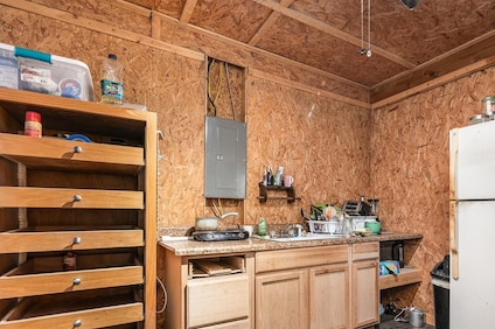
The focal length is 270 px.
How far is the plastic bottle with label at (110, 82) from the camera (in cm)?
146.2
